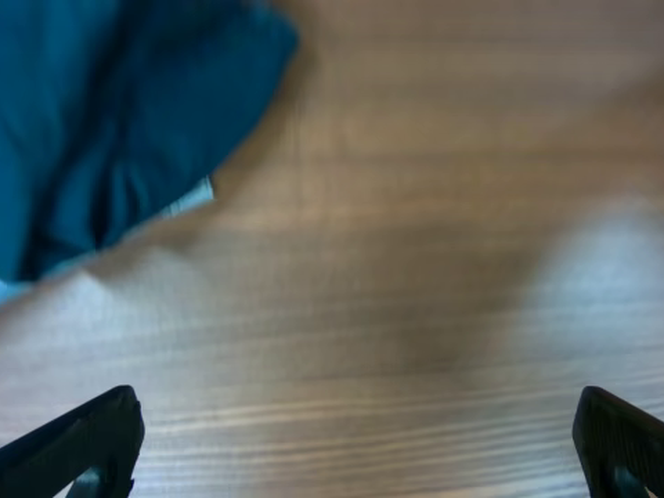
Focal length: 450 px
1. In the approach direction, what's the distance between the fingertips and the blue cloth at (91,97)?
7.1 in
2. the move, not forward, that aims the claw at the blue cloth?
5.7 in left / 1.6 in up
